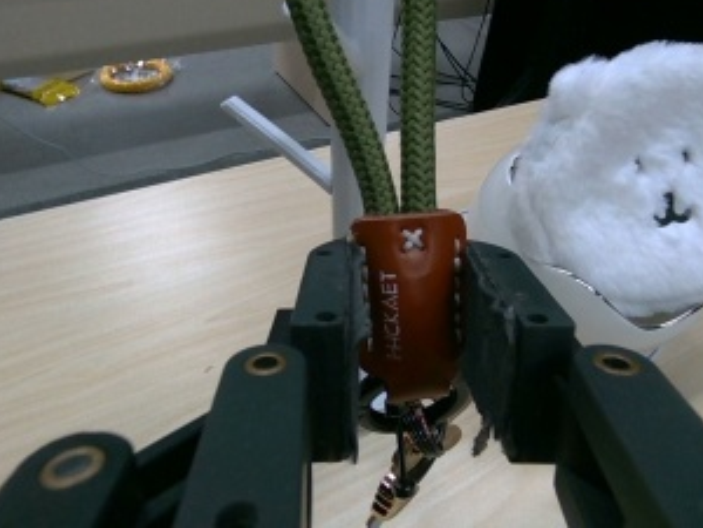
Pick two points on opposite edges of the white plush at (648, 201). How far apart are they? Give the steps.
Actual span ≈ 12.1 cm
Opposite edges: (628, 53), (664, 311)
Span in the image = √((664 − 628)² + (311 − 53)²) = 260 px
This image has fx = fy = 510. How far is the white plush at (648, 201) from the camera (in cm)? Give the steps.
Distance from the camera = focal length × actual span / span in the image = 510 × 12.1 / 260 = 23.7 cm
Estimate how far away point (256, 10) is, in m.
1.39
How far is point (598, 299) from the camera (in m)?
0.23
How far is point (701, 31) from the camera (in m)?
1.00
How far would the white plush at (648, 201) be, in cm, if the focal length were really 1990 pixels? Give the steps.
Distance from the camera = focal length × actual span / span in the image = 1990 × 12.1 / 260 = 92.6 cm
